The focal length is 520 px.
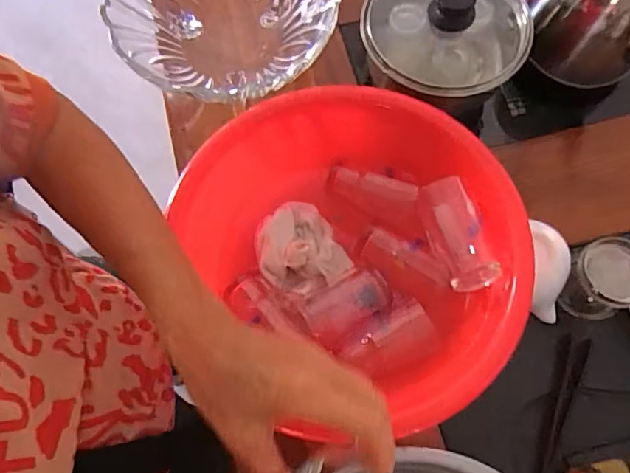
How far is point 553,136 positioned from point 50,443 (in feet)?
1.834

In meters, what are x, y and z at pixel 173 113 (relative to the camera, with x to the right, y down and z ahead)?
(-0.172, -0.149, 0.635)

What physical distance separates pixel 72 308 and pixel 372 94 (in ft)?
1.034

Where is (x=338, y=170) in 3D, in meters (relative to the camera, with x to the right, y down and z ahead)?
(0.024, -0.065, 0.520)

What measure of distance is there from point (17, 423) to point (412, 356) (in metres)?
0.304

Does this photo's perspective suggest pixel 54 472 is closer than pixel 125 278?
Yes

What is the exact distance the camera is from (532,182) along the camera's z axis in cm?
58.4

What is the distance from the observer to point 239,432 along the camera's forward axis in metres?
0.284

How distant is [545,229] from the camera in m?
0.485

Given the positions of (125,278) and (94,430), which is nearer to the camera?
(125,278)

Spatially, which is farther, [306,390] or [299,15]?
[299,15]

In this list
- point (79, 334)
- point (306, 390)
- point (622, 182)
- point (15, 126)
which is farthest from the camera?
point (622, 182)

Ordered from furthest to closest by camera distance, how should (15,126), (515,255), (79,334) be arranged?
(515,255), (79,334), (15,126)

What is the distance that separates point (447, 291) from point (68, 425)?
32.3 cm

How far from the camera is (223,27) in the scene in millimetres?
605

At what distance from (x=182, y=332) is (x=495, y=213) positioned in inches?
11.66

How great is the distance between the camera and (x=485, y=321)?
1.448 feet

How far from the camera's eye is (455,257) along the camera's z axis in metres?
0.470

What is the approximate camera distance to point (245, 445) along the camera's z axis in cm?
28.3

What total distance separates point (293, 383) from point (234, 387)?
3.3cm

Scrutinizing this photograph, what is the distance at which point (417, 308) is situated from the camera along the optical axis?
0.464 m

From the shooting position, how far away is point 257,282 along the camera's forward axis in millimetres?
490

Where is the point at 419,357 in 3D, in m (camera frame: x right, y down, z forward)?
(0.090, 0.105, 0.452)
